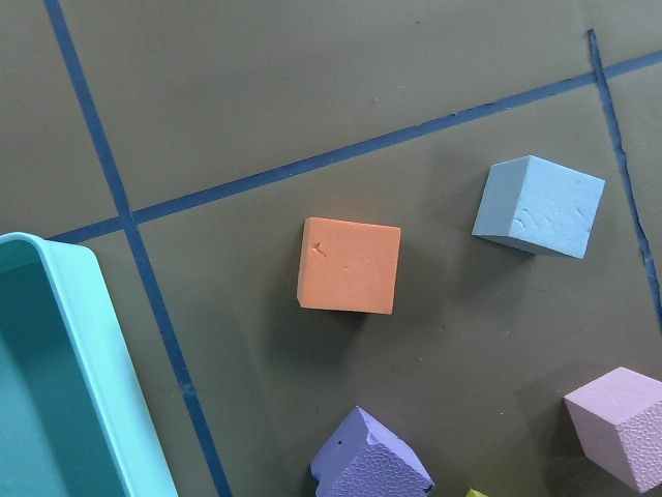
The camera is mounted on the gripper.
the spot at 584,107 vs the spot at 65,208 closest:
The spot at 65,208
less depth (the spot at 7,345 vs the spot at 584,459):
The spot at 7,345
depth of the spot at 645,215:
41.7 centimetres
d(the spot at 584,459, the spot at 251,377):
29.8 centimetres
